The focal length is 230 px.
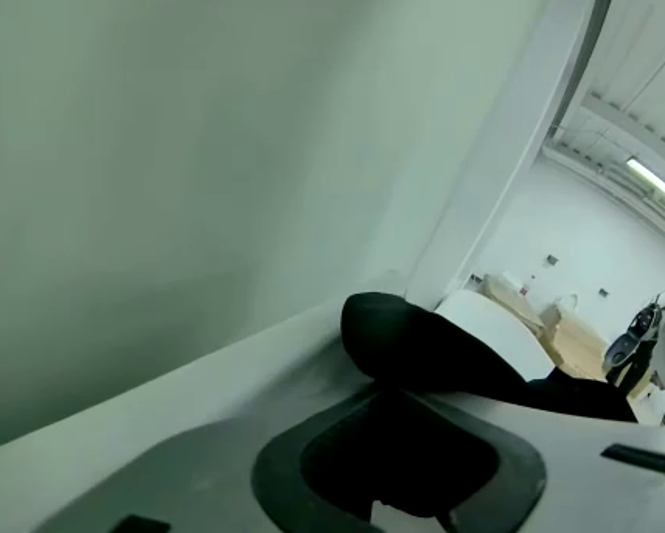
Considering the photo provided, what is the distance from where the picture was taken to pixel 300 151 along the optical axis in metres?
0.244

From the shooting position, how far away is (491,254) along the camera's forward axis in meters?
3.211

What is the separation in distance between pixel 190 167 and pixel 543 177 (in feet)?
14.095

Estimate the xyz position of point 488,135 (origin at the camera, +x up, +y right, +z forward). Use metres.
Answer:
(0.540, 0.604, 0.737)

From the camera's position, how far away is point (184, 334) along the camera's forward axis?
0.255 m

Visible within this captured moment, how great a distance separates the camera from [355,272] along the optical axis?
0.539m

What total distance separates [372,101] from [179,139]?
0.232 m

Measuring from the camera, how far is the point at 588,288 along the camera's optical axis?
2.351m

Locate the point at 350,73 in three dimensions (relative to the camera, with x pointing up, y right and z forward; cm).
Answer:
(21.3, 1.0, 21.9)

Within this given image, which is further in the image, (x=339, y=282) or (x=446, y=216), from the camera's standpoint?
(x=446, y=216)

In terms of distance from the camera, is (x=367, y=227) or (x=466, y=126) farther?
(x=466, y=126)

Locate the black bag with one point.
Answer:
(420, 345)

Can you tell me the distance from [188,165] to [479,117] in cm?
81.9

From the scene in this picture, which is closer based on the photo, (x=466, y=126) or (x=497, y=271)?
(x=466, y=126)

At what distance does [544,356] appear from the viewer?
0.819 metres

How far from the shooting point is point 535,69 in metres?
0.560

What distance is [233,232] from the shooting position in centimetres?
24.2

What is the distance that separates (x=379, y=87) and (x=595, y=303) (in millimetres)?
4627
